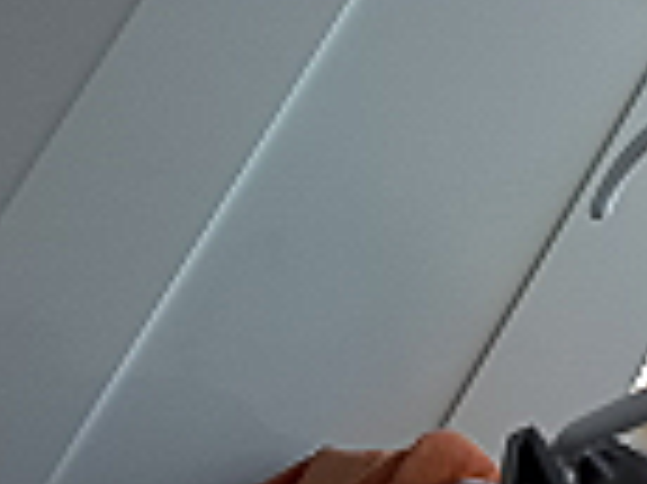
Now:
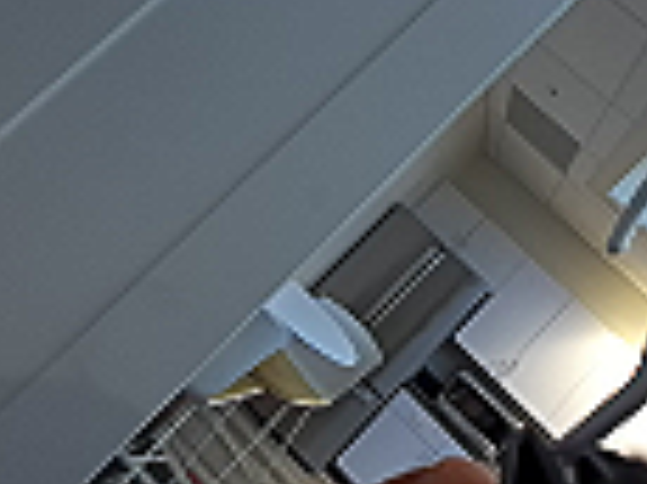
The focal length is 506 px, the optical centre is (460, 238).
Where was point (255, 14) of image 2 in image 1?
out of view
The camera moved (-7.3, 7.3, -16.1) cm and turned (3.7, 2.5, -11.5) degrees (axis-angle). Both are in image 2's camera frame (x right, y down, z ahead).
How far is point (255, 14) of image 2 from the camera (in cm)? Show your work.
Same point in image 1: out of view, so can't triangulate
Estimated depth ≈ 49.2 cm
